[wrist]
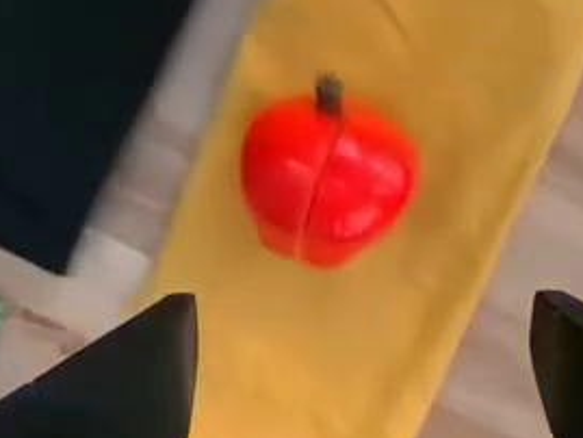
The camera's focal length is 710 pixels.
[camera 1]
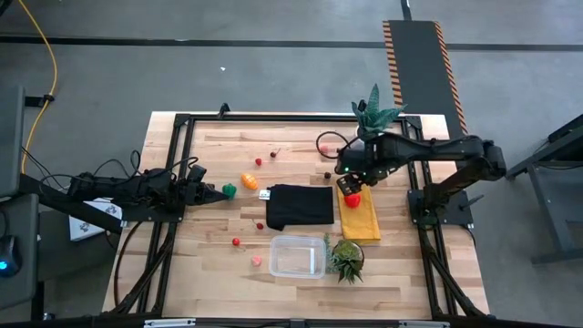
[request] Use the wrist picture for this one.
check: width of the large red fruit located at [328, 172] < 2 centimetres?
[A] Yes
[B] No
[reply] [B]
